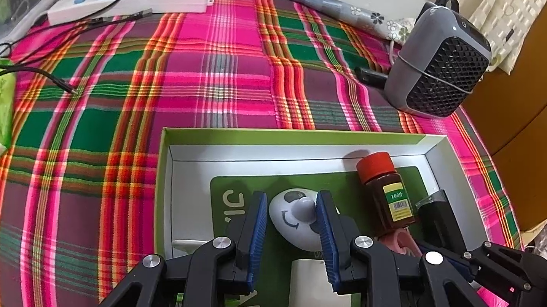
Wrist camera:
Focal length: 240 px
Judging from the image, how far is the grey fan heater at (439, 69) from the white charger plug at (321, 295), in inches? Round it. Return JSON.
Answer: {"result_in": 9}
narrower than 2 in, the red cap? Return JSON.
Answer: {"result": true}
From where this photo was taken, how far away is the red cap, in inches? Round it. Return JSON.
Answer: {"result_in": 6}
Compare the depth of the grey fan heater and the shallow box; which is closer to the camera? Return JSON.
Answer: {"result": "shallow box"}
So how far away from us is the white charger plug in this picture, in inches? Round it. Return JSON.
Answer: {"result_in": 4}
